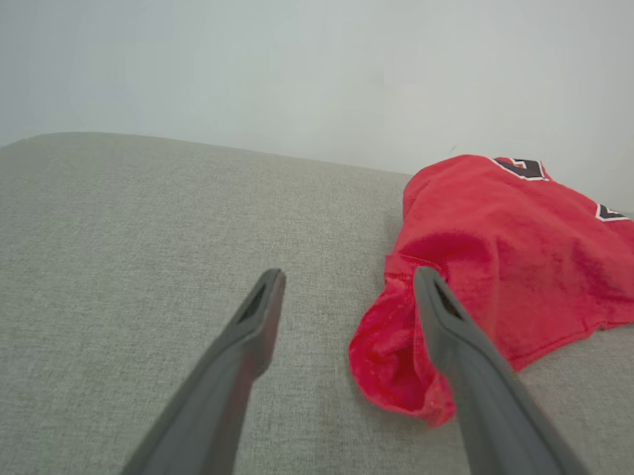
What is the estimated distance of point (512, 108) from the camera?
552 millimetres

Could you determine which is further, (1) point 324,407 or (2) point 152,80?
(2) point 152,80

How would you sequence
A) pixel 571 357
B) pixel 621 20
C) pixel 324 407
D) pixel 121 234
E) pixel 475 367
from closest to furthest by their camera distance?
pixel 475 367, pixel 324 407, pixel 571 357, pixel 121 234, pixel 621 20

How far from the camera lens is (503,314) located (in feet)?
0.581

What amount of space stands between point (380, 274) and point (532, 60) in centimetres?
53.0

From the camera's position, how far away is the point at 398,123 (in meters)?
0.566

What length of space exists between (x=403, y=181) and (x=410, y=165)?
9.98 inches

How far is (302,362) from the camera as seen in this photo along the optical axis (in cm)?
17.1

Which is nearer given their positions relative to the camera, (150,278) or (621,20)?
(150,278)

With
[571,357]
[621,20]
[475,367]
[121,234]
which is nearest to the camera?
[475,367]

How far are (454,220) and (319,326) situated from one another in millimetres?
98

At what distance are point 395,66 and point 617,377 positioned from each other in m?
0.493

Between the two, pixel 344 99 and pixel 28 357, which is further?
pixel 344 99

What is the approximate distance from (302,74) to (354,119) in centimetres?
11.3

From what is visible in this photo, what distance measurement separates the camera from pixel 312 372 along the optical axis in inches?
6.60

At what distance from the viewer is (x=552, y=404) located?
0.171 m

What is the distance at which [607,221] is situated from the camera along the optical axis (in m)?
0.222

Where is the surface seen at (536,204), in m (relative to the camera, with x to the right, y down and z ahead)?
(0.146, -0.022, 0.206)

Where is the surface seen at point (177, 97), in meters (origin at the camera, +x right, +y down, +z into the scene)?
(-0.228, -0.228, 0.542)

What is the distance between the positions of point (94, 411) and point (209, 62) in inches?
20.07

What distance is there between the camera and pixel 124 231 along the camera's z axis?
0.235m

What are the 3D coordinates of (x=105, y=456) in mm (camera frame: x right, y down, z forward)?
(-83, 87, 133)

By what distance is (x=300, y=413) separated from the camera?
15.3 centimetres
